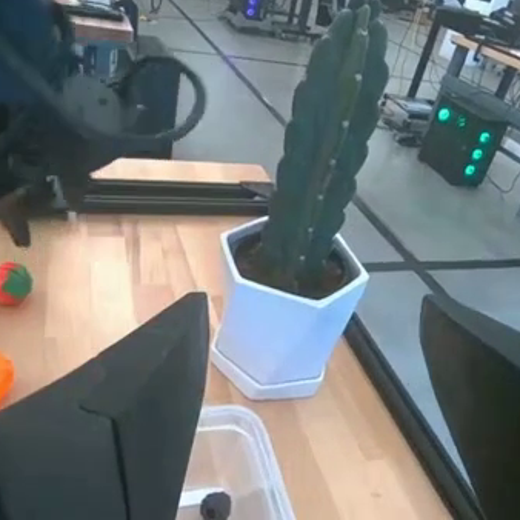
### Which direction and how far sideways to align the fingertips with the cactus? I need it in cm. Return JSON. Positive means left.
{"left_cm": -4.3}

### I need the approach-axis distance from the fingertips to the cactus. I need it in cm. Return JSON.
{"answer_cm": 29.0}

